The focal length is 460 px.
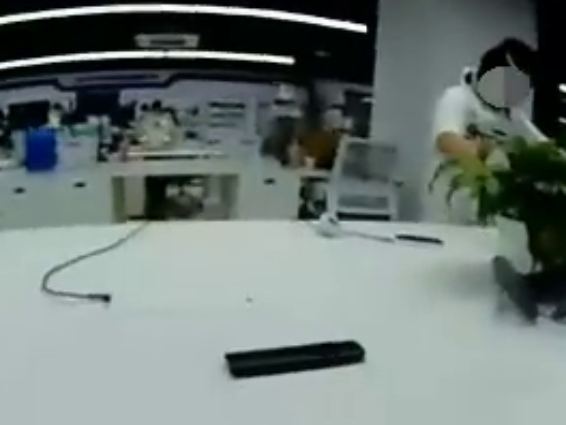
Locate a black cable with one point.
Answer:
(84,297)

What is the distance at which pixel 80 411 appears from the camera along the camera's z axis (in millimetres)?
345

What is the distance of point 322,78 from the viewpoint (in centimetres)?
476.3

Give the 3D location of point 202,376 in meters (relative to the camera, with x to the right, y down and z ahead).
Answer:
(-0.080, 0.160, 0.422)

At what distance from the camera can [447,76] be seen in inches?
125.53

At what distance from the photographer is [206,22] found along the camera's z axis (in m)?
4.525

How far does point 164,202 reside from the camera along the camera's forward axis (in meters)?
3.359

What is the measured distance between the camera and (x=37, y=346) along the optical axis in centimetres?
45.2

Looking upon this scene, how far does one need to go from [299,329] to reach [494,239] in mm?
850

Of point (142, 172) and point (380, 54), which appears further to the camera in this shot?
point (380, 54)

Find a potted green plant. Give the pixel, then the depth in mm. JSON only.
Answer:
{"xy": [558, 217], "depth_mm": 662}

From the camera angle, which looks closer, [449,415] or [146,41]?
[449,415]

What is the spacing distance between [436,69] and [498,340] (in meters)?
3.119

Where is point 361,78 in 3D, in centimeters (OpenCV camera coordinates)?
(84.8, -149.7, 482.2)

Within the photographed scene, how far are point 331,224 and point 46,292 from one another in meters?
0.667

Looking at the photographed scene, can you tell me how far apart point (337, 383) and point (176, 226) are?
0.757m

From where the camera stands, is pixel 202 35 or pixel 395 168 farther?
pixel 202 35

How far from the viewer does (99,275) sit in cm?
71.1

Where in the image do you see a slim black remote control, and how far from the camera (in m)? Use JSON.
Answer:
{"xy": [296, 359], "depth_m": 0.447}

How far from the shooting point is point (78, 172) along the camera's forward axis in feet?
8.514
